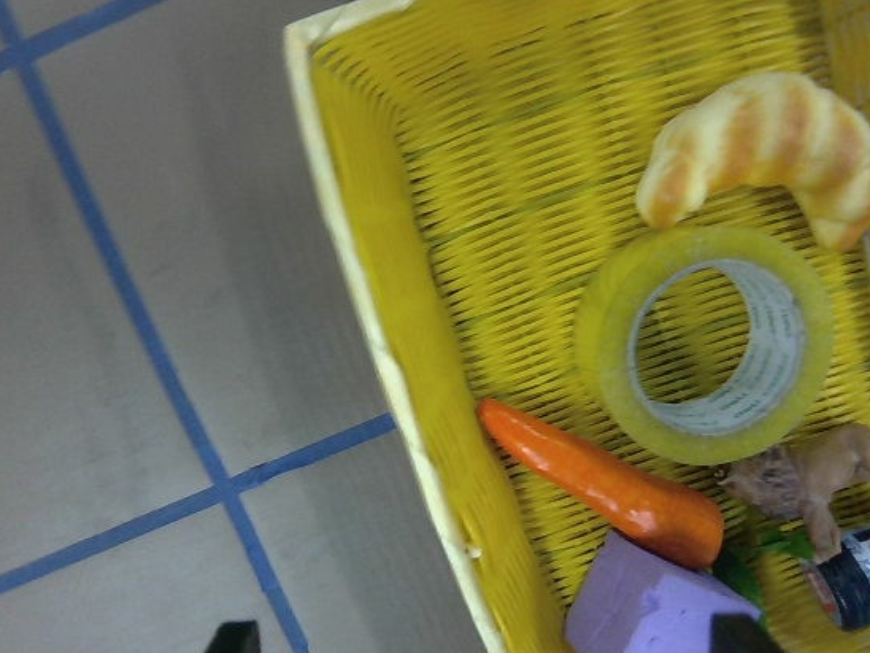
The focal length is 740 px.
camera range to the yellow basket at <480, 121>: 360 mm
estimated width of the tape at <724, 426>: 116 mm
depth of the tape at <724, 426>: 348 mm
